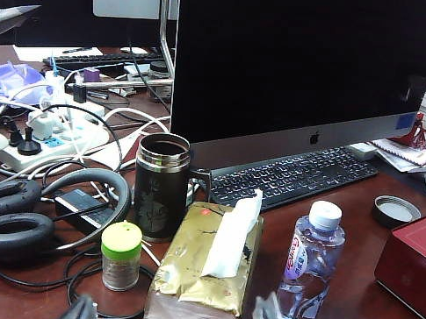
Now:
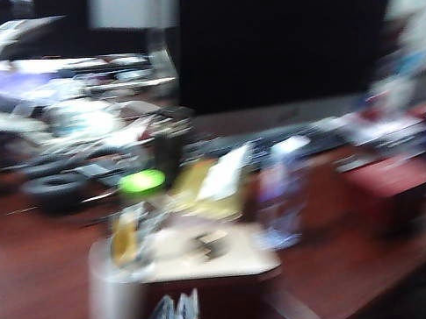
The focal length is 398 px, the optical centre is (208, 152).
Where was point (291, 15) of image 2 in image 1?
[324, 23]
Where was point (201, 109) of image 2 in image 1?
[204, 134]
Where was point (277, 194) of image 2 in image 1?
[297, 275]
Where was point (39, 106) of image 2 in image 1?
[12, 109]
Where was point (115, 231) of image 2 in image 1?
out of view
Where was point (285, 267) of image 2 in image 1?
out of view
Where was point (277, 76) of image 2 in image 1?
[299, 96]
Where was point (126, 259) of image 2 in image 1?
out of view
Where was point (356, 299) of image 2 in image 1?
out of view
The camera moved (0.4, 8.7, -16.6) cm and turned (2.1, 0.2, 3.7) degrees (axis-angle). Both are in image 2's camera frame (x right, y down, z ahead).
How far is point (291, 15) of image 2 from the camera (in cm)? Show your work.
In image 1: (324, 23)
Lens distortion: small
Without the rotation = (324, 23) rotated by (-2.1, -0.2, -3.7) degrees = (313, 32)
Disparity in x = 313 - 291 = 22 px
Pixels from centre = 313 - 208 = 105 px
Depth = (focal length · move right - pixels from centre · move ahead) / disparity = (398 · 0.4 - 105 · (-16.6)) / 22 = (159.2 - (-1743)) / 22 = 1902.2 / 22 = 86.5 cm
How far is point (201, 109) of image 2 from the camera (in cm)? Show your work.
In image 1: (204, 134)
Lens distortion: small
Without the rotation = (204, 134) rotated by (-2.1, -0.2, -3.7) degrees = (202, 149)
Disparity in y = 149 - 109 = 40 px
Pixels from centre = 149 - 152 = -3 px
Depth = (focal length · move down - pixels from centre · move ahead) / disparity = (398 · 8.7 - (-3) · (-16.6)) / 40 = (3462.6 - 49.8) / 40 = 3412.8 / 40 = 85.3 cm
